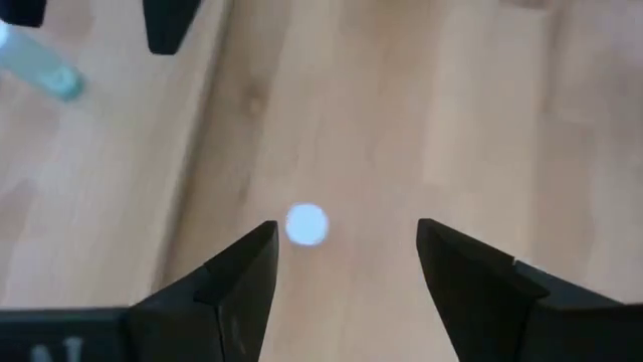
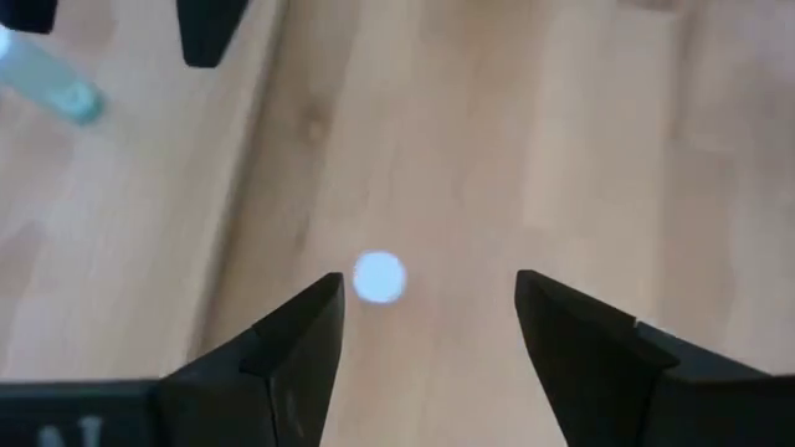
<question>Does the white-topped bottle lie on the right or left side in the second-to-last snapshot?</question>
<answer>left</answer>
